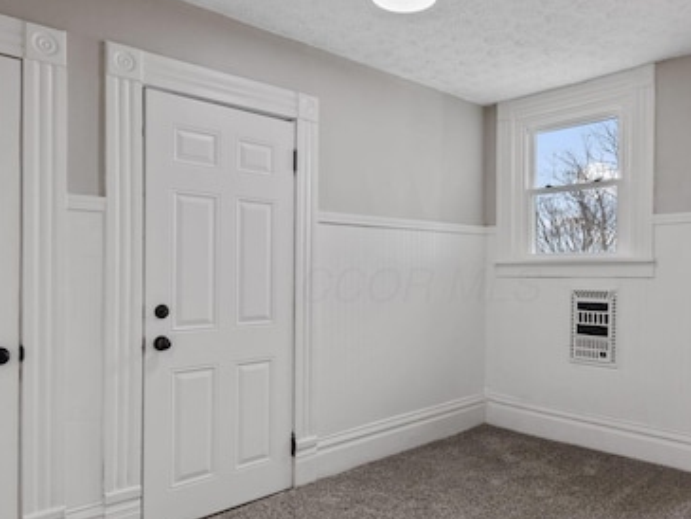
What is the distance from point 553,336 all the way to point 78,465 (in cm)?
303

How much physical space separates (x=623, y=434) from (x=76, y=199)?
344cm

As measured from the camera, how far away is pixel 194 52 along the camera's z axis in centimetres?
306

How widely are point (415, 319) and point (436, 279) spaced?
35cm

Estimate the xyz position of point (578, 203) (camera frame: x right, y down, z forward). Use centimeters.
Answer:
(169, -40, 408)

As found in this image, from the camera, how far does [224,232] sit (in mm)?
3119

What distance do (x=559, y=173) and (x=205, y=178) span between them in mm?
2565

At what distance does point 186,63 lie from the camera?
9.87 ft

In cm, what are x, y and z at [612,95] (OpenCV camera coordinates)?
(179, -109, 376)

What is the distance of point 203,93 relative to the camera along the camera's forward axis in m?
3.05

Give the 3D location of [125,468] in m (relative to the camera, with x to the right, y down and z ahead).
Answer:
(-0.98, 0.96, 2.78)

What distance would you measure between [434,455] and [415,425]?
29 centimetres

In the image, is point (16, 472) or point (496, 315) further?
point (496, 315)

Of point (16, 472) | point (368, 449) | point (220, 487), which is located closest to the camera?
point (16, 472)

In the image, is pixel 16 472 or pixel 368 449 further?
pixel 368 449

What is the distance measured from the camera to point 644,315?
11.8 feet

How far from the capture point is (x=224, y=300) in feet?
10.2

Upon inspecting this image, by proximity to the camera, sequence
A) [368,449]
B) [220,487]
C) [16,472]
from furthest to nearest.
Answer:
[368,449] → [220,487] → [16,472]

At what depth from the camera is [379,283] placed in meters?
3.86

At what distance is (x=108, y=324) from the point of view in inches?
108

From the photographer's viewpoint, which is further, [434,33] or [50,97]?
[434,33]

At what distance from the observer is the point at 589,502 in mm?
2919

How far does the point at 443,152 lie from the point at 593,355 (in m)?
1.80
